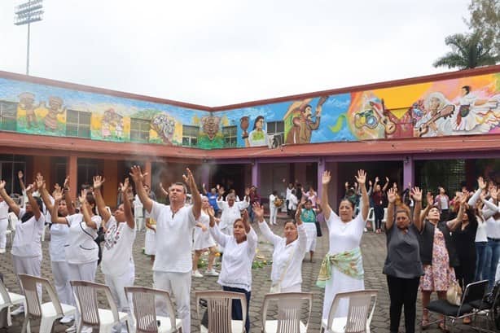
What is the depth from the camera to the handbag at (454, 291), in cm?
549.6
